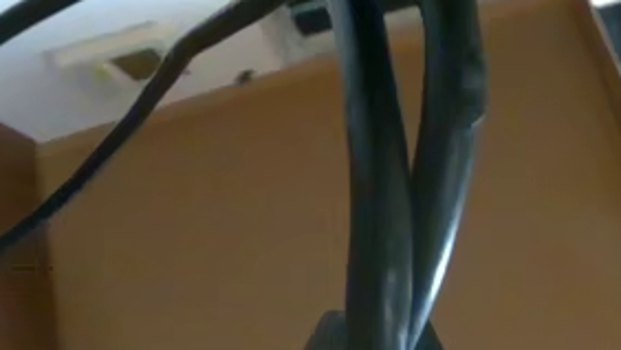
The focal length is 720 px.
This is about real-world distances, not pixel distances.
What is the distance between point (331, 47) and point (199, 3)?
0.274 m

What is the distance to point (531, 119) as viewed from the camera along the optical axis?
92.2cm

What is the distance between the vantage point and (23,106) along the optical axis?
0.930 m

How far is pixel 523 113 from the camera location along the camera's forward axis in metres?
0.927

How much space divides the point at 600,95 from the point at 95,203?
70.0 centimetres

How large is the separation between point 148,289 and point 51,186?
20.7 centimetres

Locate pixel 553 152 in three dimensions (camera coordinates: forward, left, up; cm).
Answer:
(90.5, -31.6, 2.8)

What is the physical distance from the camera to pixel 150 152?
103.5cm

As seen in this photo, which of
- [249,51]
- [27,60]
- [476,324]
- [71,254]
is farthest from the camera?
[71,254]

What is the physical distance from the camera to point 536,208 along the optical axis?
0.894 meters

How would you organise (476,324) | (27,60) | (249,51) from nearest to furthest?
(27,60) < (476,324) < (249,51)

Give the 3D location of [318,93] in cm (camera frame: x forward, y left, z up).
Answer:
(100.5, -1.3, 11.6)

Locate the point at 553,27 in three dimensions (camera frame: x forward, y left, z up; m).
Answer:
(0.945, -0.336, 0.203)

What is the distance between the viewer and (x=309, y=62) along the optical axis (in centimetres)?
102.0

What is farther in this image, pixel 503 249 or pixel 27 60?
pixel 503 249

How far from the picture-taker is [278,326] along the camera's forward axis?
94.1cm

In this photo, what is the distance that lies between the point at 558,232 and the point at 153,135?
1.869 ft

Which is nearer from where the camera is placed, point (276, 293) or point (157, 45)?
point (157, 45)

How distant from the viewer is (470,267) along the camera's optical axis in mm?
897

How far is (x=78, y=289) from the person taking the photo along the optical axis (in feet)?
3.280

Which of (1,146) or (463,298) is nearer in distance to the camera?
(463,298)

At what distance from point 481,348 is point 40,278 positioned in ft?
1.841

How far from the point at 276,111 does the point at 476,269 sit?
0.351m
